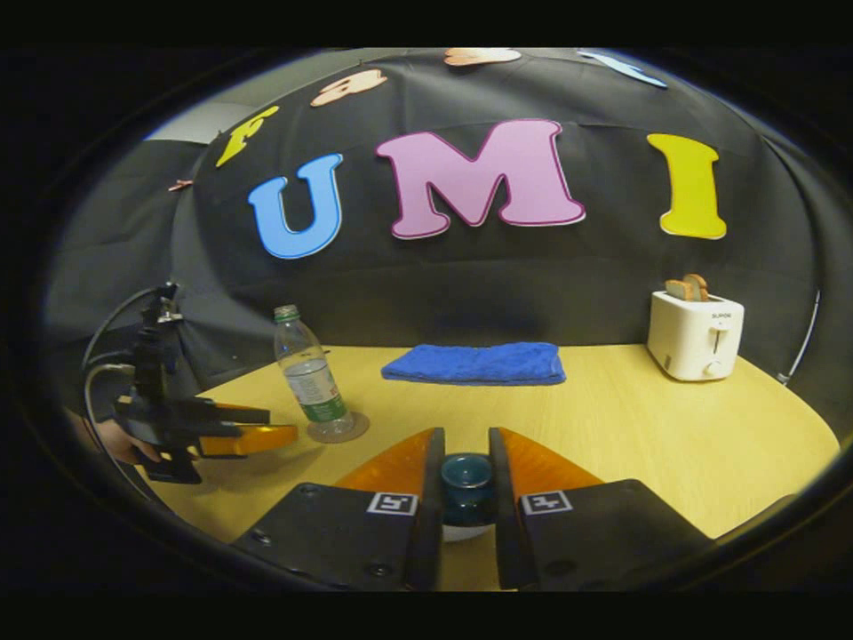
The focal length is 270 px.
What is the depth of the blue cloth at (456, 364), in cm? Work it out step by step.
True size: about 33.4 cm
Edges: (389, 364), (561, 364)
Apparent size = 561 - 389 = 172 px
Depth = focal length * true size / apparent size = 270 * 33.4 / 172 = 52.4 cm
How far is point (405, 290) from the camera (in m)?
0.561
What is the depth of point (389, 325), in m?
0.624
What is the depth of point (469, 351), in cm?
56.8
